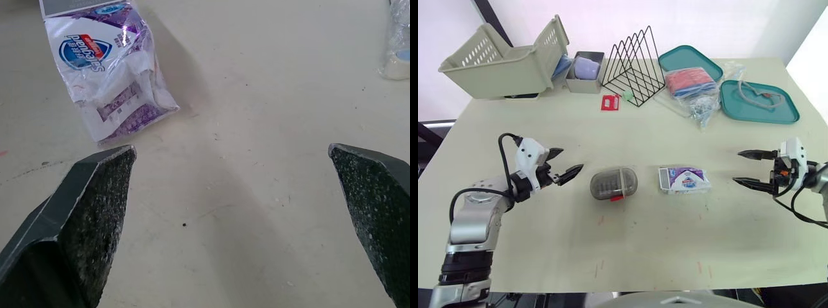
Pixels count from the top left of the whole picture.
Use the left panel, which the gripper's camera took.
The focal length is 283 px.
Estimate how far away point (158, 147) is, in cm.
16.4
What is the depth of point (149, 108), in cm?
16.7
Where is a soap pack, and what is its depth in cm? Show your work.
Location: (106, 66)
Edge pixels: (59, 73), (153, 39)
Apparent span = sqrt((153 - 59)^2 + (73 - 39)^2) = 100 px
Physical span: about 5.6 cm
Distance = focal length * physical span / apparent span = 283 * 5.6 / 100 = 15.8 cm
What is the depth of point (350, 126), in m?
0.170
